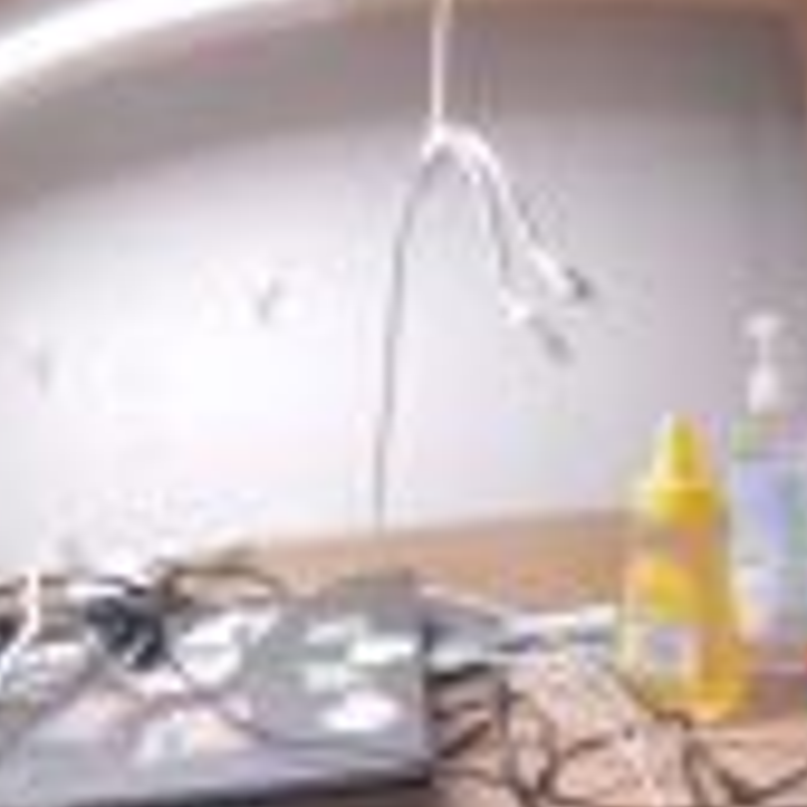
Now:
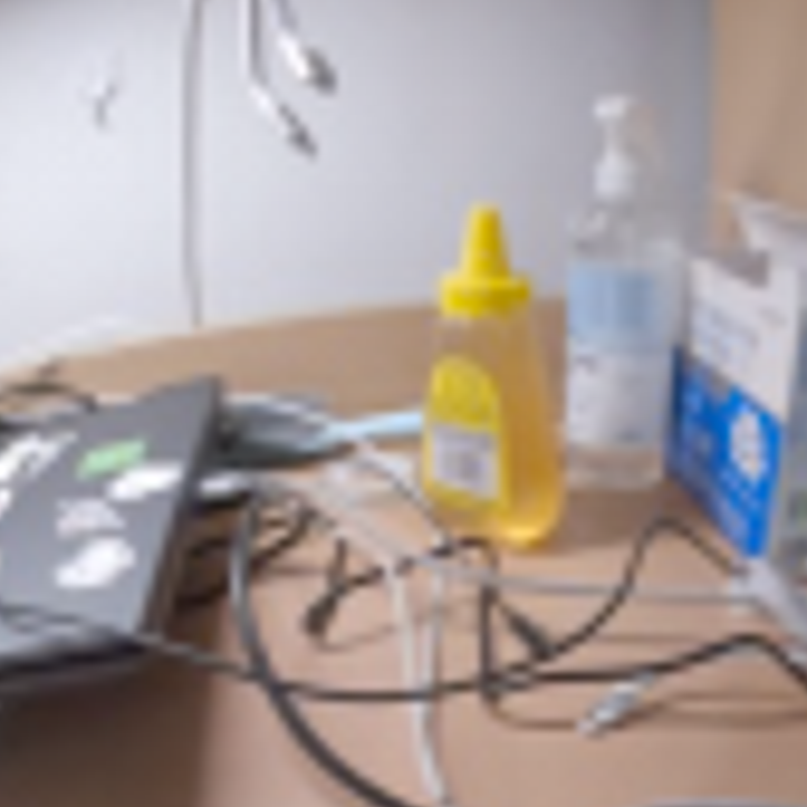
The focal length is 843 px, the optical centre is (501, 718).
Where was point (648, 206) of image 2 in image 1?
[793, 415]
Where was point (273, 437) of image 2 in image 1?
[465, 627]
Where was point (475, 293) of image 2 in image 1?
[669, 493]
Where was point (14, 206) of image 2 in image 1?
[180, 395]
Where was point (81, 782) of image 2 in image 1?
out of view
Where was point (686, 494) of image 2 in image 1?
out of view
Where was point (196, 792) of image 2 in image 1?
out of view
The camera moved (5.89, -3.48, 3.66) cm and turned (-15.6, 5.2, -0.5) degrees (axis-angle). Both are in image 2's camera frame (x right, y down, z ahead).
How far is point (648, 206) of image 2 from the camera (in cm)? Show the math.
Match in image 1: (793, 415)
Lens distortion: too large to triangulate
Estimated depth ~ 34.4 cm
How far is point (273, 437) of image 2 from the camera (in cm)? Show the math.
Match in image 1: (465, 627)
Lens distortion: too large to triangulate
Estimated depth ~ 43.5 cm
